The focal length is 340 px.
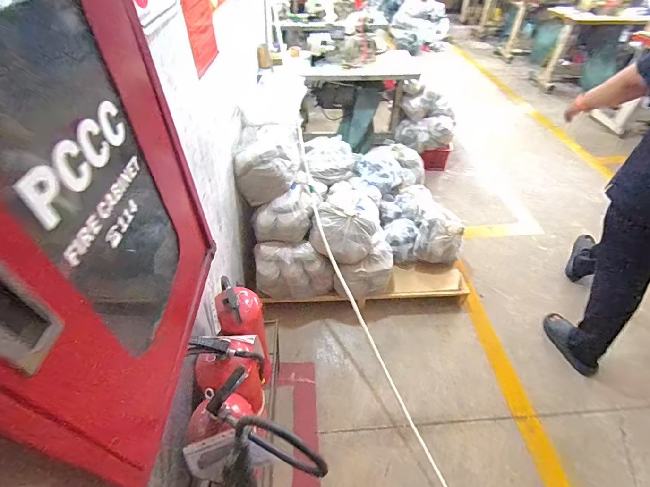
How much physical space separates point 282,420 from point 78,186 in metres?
1.374

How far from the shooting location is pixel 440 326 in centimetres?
175.9

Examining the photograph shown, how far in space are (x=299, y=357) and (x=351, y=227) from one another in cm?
67.1

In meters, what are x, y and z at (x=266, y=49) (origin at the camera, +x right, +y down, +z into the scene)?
(-0.401, -1.332, 2.317)

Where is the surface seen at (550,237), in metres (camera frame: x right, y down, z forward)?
(1.532, -0.040, 2.296)

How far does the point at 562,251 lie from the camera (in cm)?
211.5

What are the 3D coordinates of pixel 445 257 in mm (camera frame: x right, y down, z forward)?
(672, 80, 1878)

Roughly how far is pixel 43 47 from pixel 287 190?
1426 mm

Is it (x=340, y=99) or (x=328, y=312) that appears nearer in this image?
(x=328, y=312)

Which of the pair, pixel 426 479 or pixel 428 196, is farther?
pixel 428 196

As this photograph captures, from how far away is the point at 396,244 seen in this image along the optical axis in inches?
74.22

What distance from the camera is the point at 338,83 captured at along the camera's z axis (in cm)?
255.2

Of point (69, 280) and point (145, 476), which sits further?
point (145, 476)

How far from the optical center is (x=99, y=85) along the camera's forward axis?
1.085 feet

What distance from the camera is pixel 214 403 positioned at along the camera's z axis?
0.743m

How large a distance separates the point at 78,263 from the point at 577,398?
1926 millimetres

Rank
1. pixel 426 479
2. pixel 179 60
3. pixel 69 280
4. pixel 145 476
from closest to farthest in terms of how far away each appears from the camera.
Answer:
pixel 69 280, pixel 145 476, pixel 179 60, pixel 426 479

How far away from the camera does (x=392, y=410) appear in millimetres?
1454

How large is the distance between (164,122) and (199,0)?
3.272 ft

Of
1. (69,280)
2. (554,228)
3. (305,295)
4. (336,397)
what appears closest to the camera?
(69,280)

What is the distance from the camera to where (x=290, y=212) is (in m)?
1.630

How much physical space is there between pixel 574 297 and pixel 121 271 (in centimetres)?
207.7

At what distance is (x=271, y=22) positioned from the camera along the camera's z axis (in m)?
2.300
